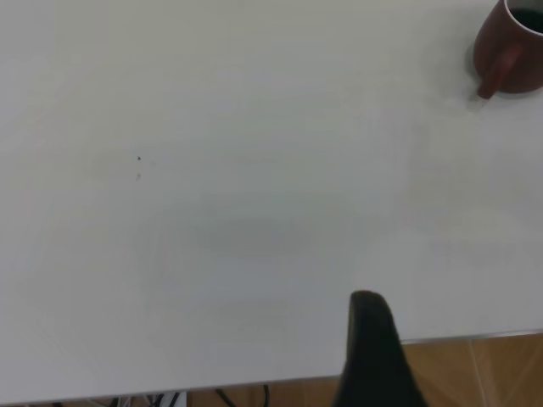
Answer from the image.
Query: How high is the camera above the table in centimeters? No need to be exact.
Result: 47
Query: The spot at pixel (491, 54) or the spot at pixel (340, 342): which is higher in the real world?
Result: spot at pixel (491, 54)
